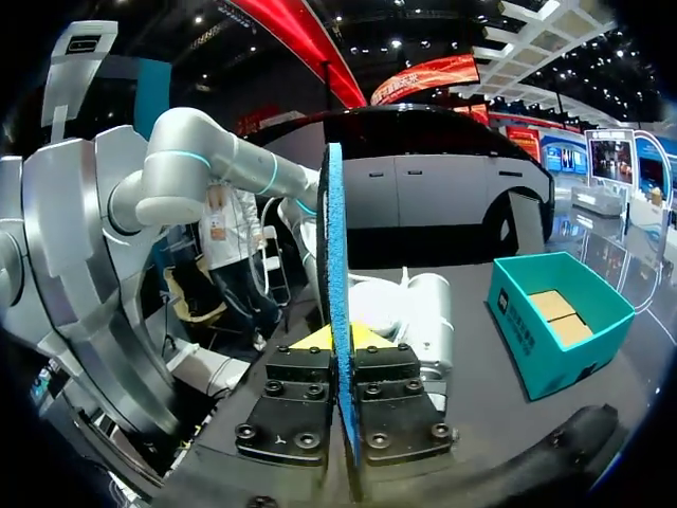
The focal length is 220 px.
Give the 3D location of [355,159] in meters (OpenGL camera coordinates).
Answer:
(0.177, 0.982, -2.447)

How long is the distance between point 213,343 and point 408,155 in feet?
8.699

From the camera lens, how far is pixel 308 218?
58.0 cm

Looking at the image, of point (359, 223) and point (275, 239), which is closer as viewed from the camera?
point (275, 239)

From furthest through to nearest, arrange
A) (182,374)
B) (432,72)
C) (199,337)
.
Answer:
(432,72) > (199,337) > (182,374)

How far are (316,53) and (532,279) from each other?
602.9 cm

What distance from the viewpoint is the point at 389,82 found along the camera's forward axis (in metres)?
4.336

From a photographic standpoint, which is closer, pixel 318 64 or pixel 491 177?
pixel 491 177

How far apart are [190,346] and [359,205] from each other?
216.1cm

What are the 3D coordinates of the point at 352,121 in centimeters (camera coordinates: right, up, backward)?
(14.3, 144.8, -234.8)

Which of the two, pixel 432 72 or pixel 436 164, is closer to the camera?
pixel 436 164

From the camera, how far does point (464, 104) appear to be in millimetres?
4032

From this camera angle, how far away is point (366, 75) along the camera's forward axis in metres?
4.379

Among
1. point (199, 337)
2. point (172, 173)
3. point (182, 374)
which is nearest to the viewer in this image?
point (172, 173)

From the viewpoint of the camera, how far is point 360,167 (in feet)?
7.840

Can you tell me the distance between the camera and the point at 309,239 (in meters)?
0.533

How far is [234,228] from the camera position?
1341mm

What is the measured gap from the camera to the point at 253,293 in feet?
4.990

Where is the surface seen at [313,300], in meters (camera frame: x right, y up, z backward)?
(-0.092, -0.188, -0.746)

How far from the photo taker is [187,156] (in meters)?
0.255

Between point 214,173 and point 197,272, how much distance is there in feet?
5.913

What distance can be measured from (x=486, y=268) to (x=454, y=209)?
1729mm

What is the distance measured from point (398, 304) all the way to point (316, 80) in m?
5.593
